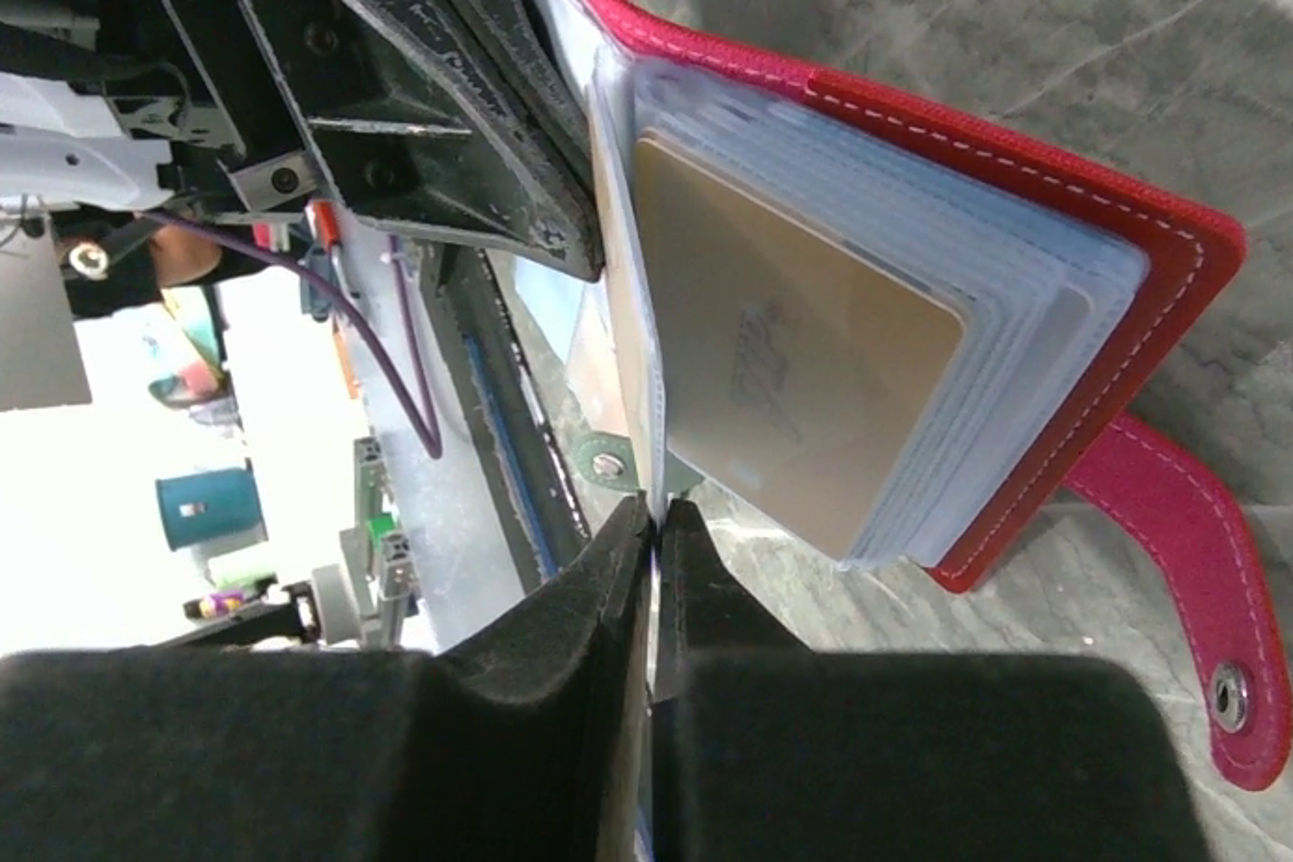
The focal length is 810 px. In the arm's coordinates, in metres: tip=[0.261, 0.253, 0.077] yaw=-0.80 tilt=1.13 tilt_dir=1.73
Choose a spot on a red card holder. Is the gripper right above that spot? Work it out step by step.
Red card holder: at (1139, 478)
Spot straight below the gripper: (921, 452)
Error right in the picture ≈ 0.052 m
Error up in the picture ≈ 0.013 m (as if seen from straight overhead; perspective puts the point's pixel below the landing spot)
Picture right, in the arm's axes = (cos(yaw), sin(yaw)) = (cos(-0.80), sin(-0.80)) = (0.697, -0.717)
Picture up, in the arm's axes = (-sin(yaw), cos(yaw)) = (0.717, 0.697)
Move = error right · picture right + error up · picture up = 0.052 · (0.697, -0.717) + 0.013 · (0.717, 0.697) = (0.046, -0.028) m
Goal = tip + move = (0.261, 0.253) + (0.046, -0.028) = (0.307, 0.225) m
Distance to move = √(0.046² + (-0.028)²) = 0.054 m
Lined up (within 0.02 m)? 0.054 ≥ 0.02, so no
